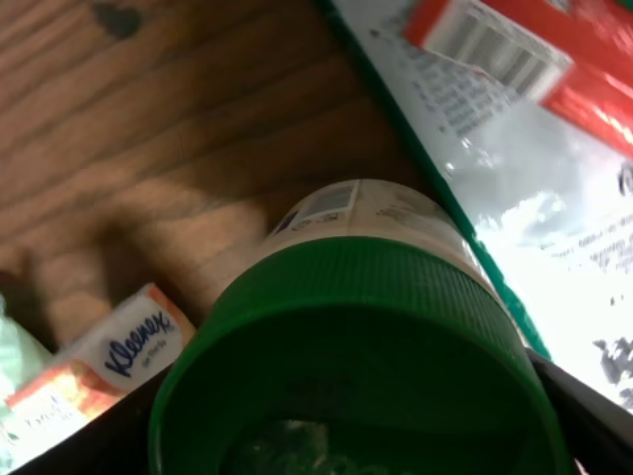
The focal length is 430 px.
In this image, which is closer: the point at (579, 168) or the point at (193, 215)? the point at (579, 168)
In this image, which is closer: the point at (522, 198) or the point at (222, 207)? the point at (522, 198)
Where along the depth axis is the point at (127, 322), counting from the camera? roughly 13.2cm
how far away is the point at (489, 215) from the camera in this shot roughly 12.2cm
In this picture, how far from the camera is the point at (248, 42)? roughly 12.6cm
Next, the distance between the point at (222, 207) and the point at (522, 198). roughly 9.3cm
